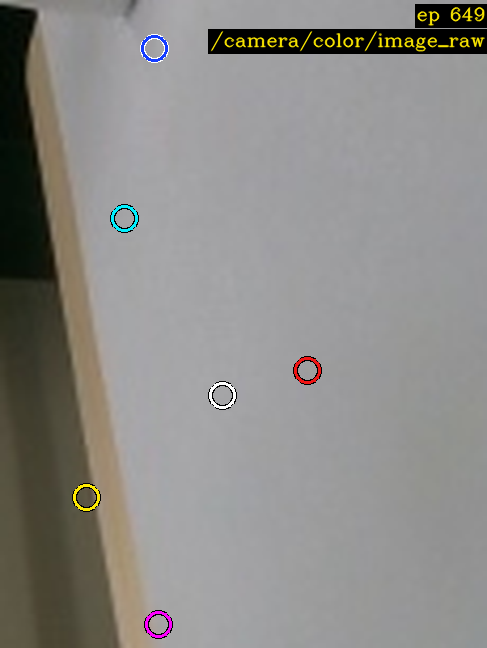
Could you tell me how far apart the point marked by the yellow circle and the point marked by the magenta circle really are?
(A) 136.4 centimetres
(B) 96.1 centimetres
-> A
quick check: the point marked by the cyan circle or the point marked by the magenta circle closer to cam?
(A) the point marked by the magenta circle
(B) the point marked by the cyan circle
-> A
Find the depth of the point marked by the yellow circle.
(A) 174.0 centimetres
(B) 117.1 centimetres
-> A
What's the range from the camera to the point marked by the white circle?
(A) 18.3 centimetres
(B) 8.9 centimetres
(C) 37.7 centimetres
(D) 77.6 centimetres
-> C
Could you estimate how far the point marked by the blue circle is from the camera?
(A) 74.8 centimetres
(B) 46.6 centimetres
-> B
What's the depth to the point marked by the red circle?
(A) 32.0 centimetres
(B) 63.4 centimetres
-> A
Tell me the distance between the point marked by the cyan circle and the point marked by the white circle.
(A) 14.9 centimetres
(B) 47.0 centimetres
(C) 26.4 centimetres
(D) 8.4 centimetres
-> A
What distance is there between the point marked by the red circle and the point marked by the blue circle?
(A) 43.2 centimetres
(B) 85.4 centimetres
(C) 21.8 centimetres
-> C
